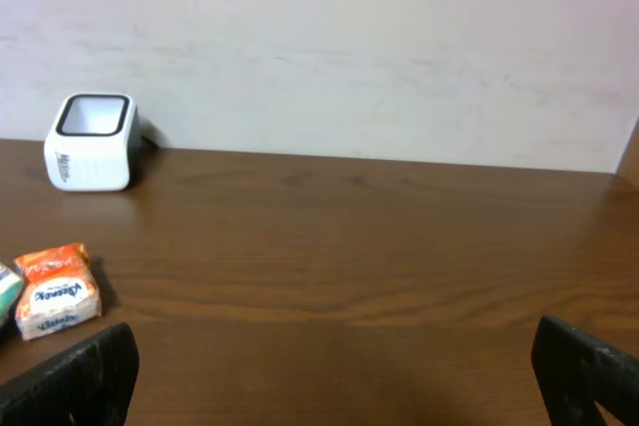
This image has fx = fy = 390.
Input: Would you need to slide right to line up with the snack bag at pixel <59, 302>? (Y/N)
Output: N.
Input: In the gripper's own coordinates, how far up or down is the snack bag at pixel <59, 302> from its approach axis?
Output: Down by 4.0 inches.
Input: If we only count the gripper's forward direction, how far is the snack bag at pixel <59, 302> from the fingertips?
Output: 6.1 inches.
